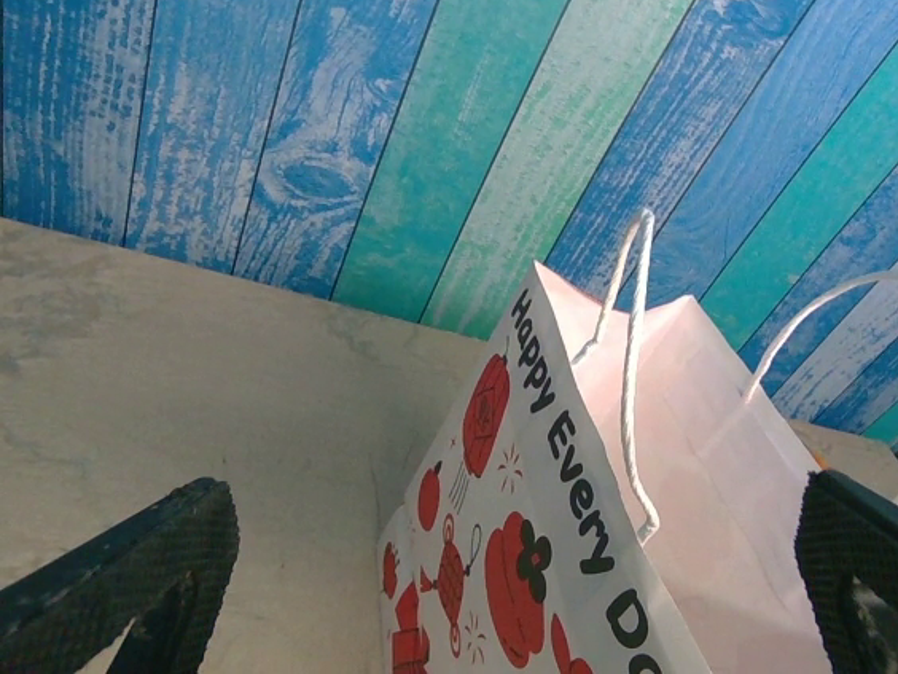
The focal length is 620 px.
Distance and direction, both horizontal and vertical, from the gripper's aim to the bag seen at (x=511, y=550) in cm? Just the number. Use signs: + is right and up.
+0, -14
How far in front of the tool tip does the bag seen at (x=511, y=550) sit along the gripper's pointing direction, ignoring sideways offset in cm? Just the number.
11
